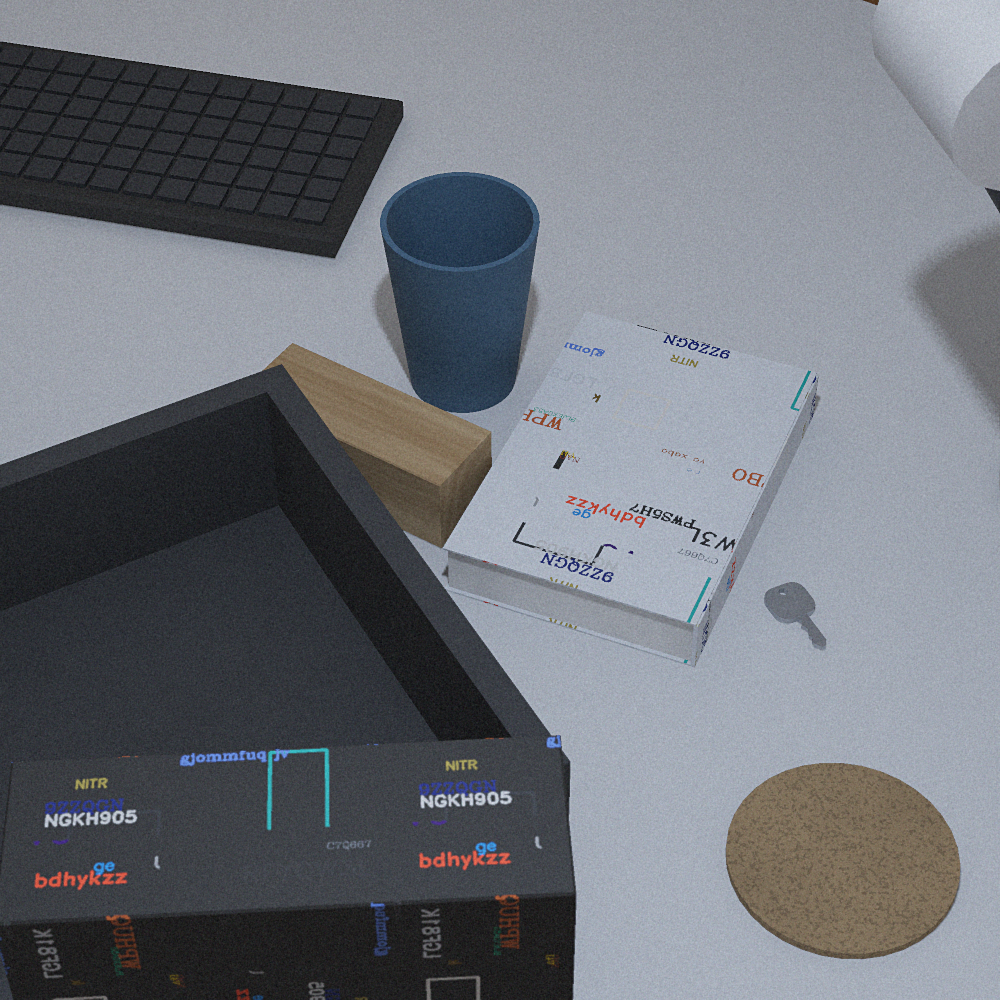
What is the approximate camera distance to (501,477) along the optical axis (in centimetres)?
104.2

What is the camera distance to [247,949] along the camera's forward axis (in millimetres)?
663

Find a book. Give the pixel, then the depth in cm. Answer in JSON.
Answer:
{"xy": [633, 487], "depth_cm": 103.7}

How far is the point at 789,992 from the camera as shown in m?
0.880

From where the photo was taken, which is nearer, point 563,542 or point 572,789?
point 572,789

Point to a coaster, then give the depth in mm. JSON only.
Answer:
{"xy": [842, 860], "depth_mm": 919}

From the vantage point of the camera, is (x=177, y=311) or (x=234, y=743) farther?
(x=177, y=311)

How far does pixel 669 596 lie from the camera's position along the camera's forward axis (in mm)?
989

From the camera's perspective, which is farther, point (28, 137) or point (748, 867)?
point (28, 137)

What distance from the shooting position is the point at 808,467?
1085 mm

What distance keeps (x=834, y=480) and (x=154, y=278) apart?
0.371 meters

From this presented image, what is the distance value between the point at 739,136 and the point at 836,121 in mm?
57

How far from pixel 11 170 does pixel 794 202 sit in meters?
0.423

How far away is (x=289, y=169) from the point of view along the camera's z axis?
122.4cm

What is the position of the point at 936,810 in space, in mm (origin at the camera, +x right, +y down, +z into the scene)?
(180, 128, 937)

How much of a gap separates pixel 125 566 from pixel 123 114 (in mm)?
333

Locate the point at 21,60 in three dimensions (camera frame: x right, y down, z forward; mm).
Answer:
(-273, -251, 1297)

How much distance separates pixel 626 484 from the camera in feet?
3.406

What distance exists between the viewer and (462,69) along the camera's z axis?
1.319m
